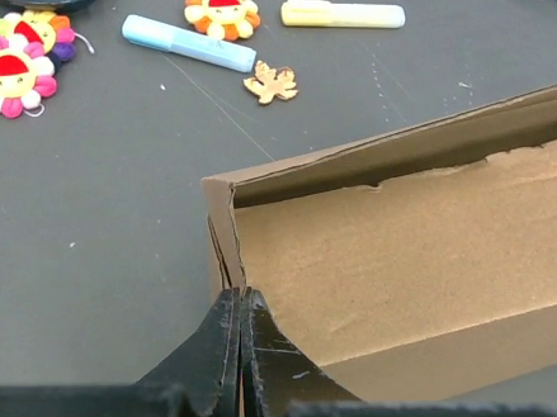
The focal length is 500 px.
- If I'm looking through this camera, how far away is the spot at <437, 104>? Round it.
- 18 inches.
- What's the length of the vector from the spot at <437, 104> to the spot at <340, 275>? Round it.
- 13 inches.
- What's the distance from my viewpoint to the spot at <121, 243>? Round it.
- 14 inches.
